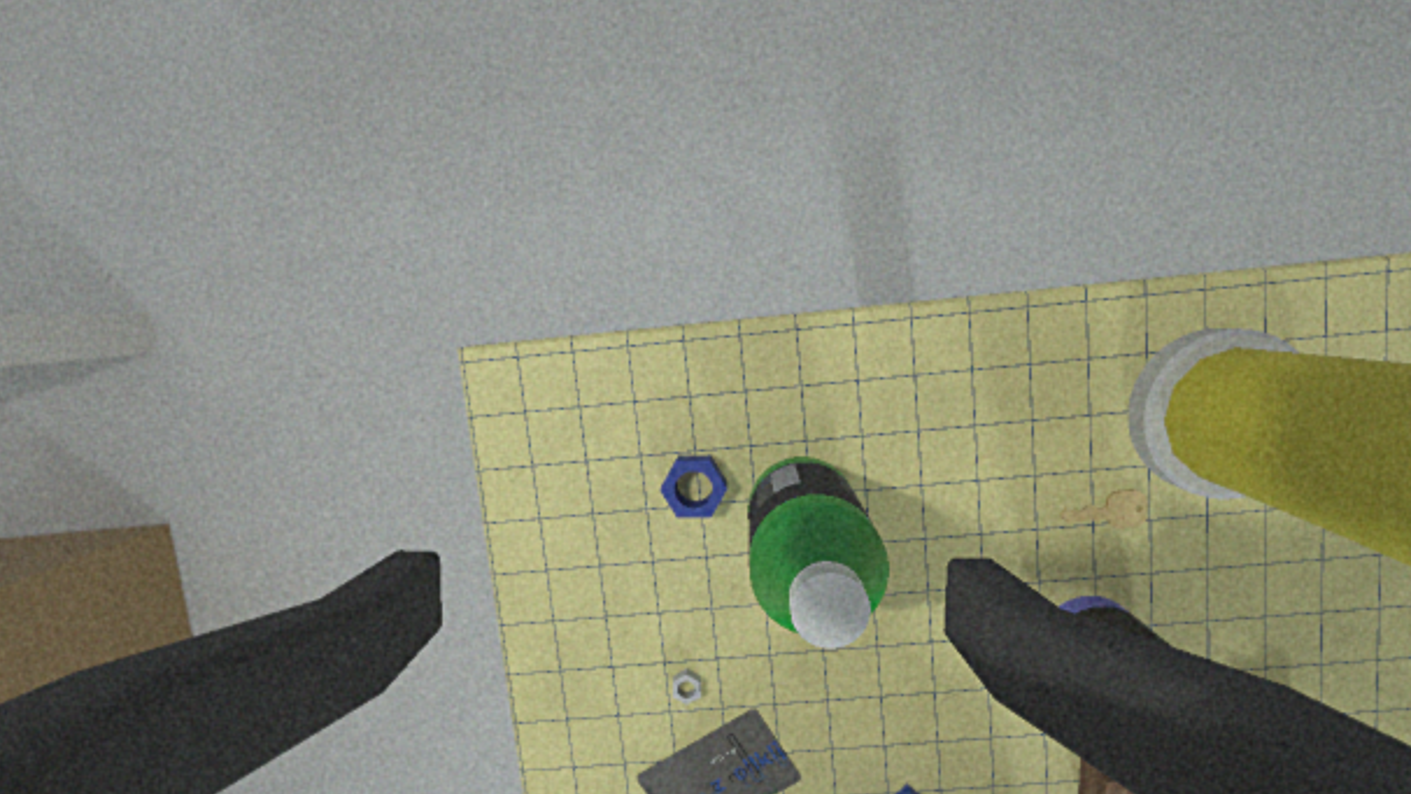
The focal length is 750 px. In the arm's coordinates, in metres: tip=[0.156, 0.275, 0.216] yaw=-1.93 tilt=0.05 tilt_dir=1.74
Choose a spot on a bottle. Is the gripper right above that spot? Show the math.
Bottle: pixel (813, 553)
Where the gripper would land: (725, 407)
Error right in the image ≈ 0.039 m
Error up in the image ≈ -0.041 m
Image right, in the arm's axes = (cos(yaw), sin(yaw)) = (cos(-1.93), sin(-1.93)) = (-0.352, -0.936)
Image up, in the arm's axes = (-sin(yaw), cos(yaw)) = (0.936, -0.352)
Move = error right × image right + error up × image up = 0.039 × (-0.352, -0.936) + (-0.041) × (0.936, -0.352) = (-0.052, -0.022) m
New position = tip + move = (0.156, 0.275) + (-0.052, -0.022) = (0.104, 0.253) m
Length of the move = √((-0.052)² + (-0.022)²) = 0.056 m
Lined up (within 0.02 m)? 0.056 ≥ 0.02, so no
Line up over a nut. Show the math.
Nut: pixel (683, 504)
Where the gripper would land: (725, 407)
Error right in the image ≈ -0.022 m
Error up in the image ≈ -0.052 m
Image right, in the arm's axes = (cos(yaw), sin(yaw)) = (cos(-1.93), sin(-1.93)) = (-0.352, -0.936)
Image up, in the arm's axes = (-sin(yaw), cos(yaw)) = (0.936, -0.352)
Move = error right × image right + error up × image up = -0.022 × (-0.352, -0.936) + (-0.052) × (0.936, -0.352) = (-0.041, 0.039) m
New position = tip + move = (0.156, 0.275) + (-0.041, 0.039) = (0.115, 0.314) m
Length of the move = √((-0.041)² + 0.039²) = 0.057 m
Lined up before moving (within 0.02 m)? 0.057 ≥ 0.02, so no
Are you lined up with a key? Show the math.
Key: pixel (1114, 511)
Where the gripper would land: (725, 407)
Error right in the image ≈ 0.216 m
Error up in the image ≈ -0.052 m
Image right, in the arm's axes = (cos(yaw), sin(yaw)) = (cos(-1.93), sin(-1.93)) = (-0.352, -0.936)
Image up, in the arm's axes = (-sin(yaw), cos(yaw)) = (0.936, -0.352)
Move = error right × image right + error up × image up = 0.216 × (-0.352, -0.936) + (-0.052) × (0.936, -0.352) = (-0.125, -0.184) m
New position = tip + move = (0.156, 0.275) + (-0.125, -0.184) = (0.031, 0.091) m
Length of the move = √((-0.125)² + (-0.184)²) = 0.222 m
Lined up (within 0.02 m)? 0.222 ≥ 0.02, so no
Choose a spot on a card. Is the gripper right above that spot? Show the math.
Card: pixel (720, 776)
Where the gripper would land: (725, 407)
Error right in the image ≈ 0.001 m
Error up in the image ≈ -0.223 m
Image right, in the arm's axes = (cos(yaw), sin(yaw)) = (cos(-1.93), sin(-1.93)) = (-0.352, -0.936)
Image up, in the arm's axes = (-sin(yaw), cos(yaw)) = (0.936, -0.352)
Move = error right × image right + error up × image up = 0.001 × (-0.352, -0.936) + (-0.223) × (0.936, -0.352) = (-0.209, 0.078) m
New position = tip + move = (0.156, 0.275) + (-0.209, 0.078) = (-0.053, 0.353) m
Length of the move = √((-0.209)² + 0.078²) = 0.223 m
Lined up (within 0.02 m)? 0.223 ≥ 0.02, so no
